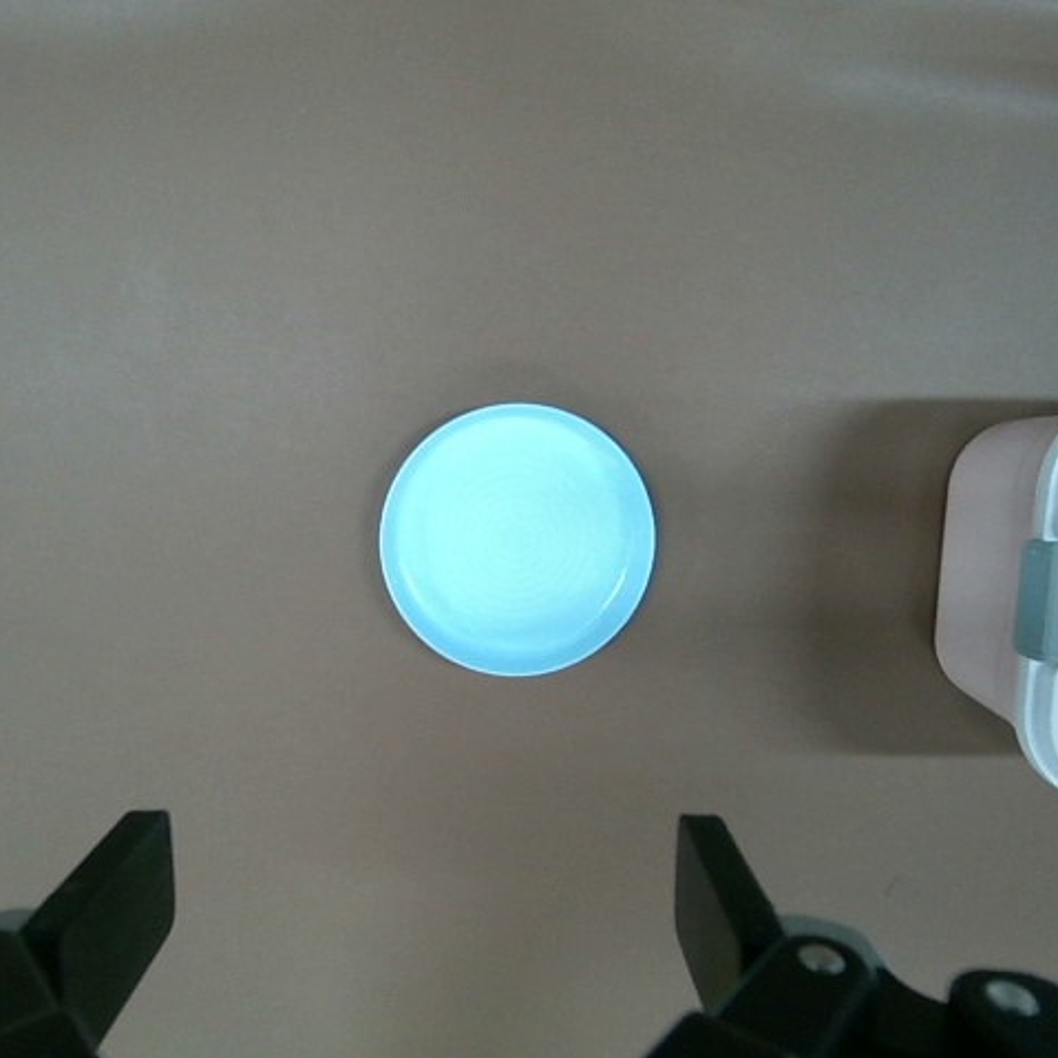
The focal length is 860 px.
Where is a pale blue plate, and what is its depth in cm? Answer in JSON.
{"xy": [517, 517], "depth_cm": 59.0}
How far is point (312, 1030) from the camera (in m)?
0.645
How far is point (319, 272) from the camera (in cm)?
57.0
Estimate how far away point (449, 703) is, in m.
0.612
